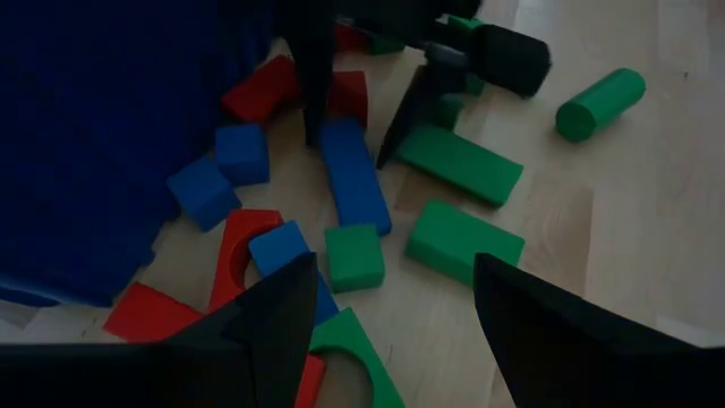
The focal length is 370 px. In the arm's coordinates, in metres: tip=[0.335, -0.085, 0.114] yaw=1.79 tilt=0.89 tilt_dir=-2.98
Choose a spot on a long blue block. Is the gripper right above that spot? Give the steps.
Long blue block: at (360, 205)
Spot straight below the gripper: (371, 342)
Error right in the image ≈ -0.007 m
Error up in the image ≈ 0.079 m
Image right, in the arm's axes = (cos(yaw), sin(yaw)) = (cos(1.79), sin(1.79)) = (-0.217, 0.976)
Image up, in the arm's axes = (-sin(yaw), cos(yaw)) = (-0.976, -0.217)
Move = error right × image right + error up × image up = -0.007 × (-0.217, 0.976) + 0.079 × (-0.976, -0.217) = (-0.076, -0.024) m
Goal = tip + move = (0.335, -0.085) + (-0.076, -0.024) = (0.259, -0.109) m
Length of the move = √((-0.076)² + (-0.024)²) = 0.080 m
Lined up (within 0.02 m)? 0.080 ≥ 0.02, so no
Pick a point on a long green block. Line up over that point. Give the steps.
Long green block: at (451, 236)
Spot straight below the gripper: (371, 342)
Error right in the image ≈ 0.043 m
Error up in the image ≈ 0.052 m
Image right, in the arm's axes = (cos(yaw), sin(yaw)) = (cos(1.79), sin(1.79)) = (-0.217, 0.976)
Image up, in the arm's axes = (-sin(yaw), cos(yaw)) = (-0.976, -0.217)
Move = error right × image right + error up × image up = 0.043 × (-0.217, 0.976) + 0.052 × (-0.976, -0.217) = (-0.060, 0.031) m
Goal = tip + move = (0.335, -0.085) + (-0.060, 0.031) = (0.275, -0.054) m
Length of the move = √((-0.060)² + 0.031²) = 0.068 m
Lined up already (within 0.02 m)? 0.068 ≥ 0.02, so no
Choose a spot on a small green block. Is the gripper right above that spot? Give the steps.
Small green block: at (354, 241)
Spot straight below the gripper: (371, 342)
Error right in the image ≈ -0.012 m
Error up in the image ≈ 0.049 m
Image right, in the arm's axes = (cos(yaw), sin(yaw)) = (cos(1.79), sin(1.79)) = (-0.217, 0.976)
Image up, in the arm's axes = (-sin(yaw), cos(yaw)) = (-0.976, -0.217)
Move = error right × image right + error up × image up = -0.012 × (-0.217, 0.976) + 0.049 × (-0.976, -0.217) = (-0.045, -0.022) m
Goal = tip + move = (0.335, -0.085) + (-0.045, -0.022) = (0.290, -0.107) m
Length of the move = √((-0.045)² + (-0.022)²) = 0.050 m
Lined up (within 0.02 m)? 0.050 ≥ 0.02, so no
